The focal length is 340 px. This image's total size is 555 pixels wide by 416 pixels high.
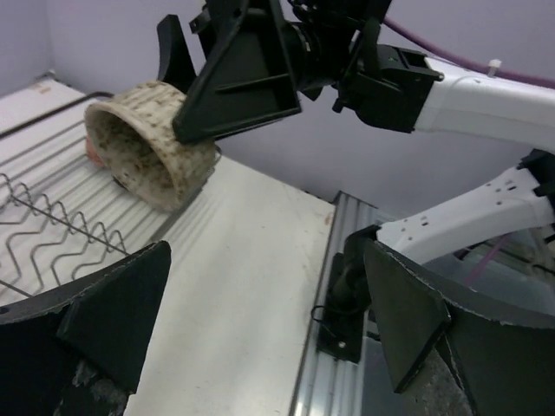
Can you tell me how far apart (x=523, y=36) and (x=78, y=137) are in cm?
79.3

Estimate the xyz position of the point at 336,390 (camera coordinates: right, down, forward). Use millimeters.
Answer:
(73, 249, 464)

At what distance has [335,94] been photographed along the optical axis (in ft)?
2.181

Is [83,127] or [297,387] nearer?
[297,387]

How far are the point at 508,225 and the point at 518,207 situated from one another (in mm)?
25

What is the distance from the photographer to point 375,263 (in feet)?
0.471

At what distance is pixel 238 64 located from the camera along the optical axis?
0.198 meters

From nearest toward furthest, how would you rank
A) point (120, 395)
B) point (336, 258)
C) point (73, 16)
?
point (120, 395) → point (336, 258) → point (73, 16)

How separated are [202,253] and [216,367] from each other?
0.184 meters

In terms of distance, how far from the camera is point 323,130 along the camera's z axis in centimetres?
71.7

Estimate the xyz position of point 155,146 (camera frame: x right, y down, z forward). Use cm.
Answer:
(-6.3, -3.2, 16.7)

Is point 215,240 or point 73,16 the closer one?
point 215,240

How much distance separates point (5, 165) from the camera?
54.5 centimetres

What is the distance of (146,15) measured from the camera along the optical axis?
0.663 m

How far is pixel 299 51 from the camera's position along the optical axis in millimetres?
257

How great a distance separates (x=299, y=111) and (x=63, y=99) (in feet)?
2.345

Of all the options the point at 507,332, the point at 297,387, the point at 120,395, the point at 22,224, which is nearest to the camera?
the point at 507,332

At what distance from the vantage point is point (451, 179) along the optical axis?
2.334 feet

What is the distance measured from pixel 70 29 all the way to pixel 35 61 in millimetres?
102

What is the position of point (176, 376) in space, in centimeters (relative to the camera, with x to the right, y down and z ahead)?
(-13.1, 20.5, 41.4)

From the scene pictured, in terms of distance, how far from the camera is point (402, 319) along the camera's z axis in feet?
0.367

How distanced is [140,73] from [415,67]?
0.647 metres

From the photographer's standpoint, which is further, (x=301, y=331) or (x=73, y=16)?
(x=73, y=16)
